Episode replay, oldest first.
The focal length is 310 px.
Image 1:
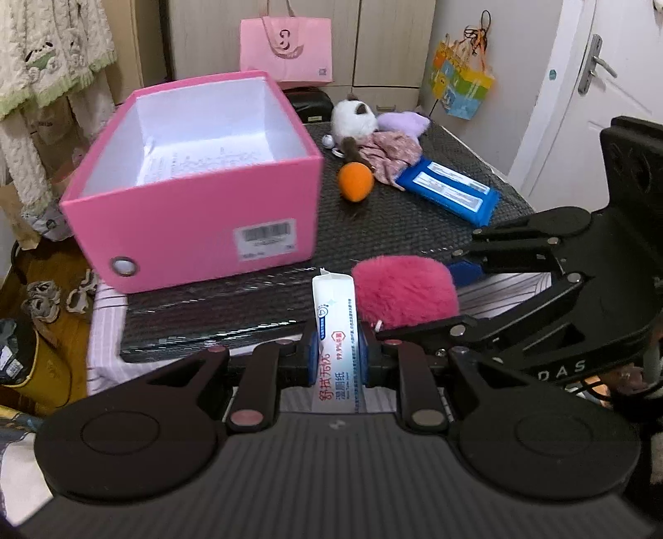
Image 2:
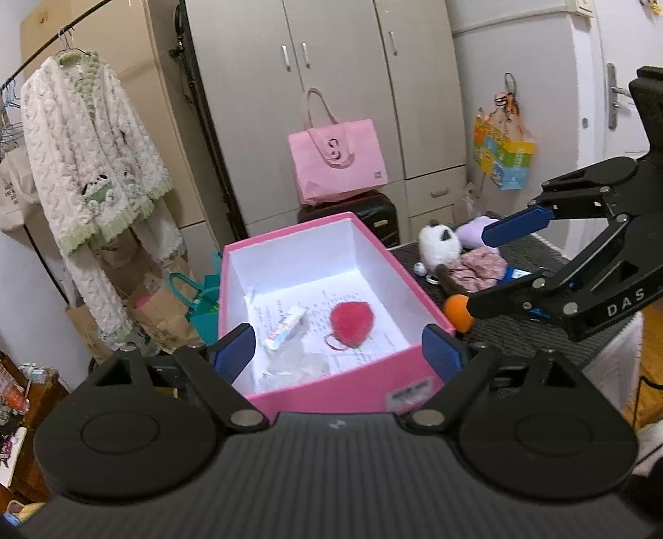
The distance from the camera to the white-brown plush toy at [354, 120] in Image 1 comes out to 40.8 cm.
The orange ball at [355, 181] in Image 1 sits 34.4 cm from the camera.
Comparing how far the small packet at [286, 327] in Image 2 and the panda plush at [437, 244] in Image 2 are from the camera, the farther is the panda plush.
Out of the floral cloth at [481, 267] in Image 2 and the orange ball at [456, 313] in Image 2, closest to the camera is the orange ball.
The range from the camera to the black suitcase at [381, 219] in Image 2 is 108.7 cm.
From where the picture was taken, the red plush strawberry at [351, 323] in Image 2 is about 38.5 cm away.
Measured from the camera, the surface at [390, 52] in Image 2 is 101.6 cm away.
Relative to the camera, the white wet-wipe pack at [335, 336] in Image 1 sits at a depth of 13.3 cm.
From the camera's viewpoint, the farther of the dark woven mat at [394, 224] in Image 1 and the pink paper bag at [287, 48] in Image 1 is the pink paper bag.
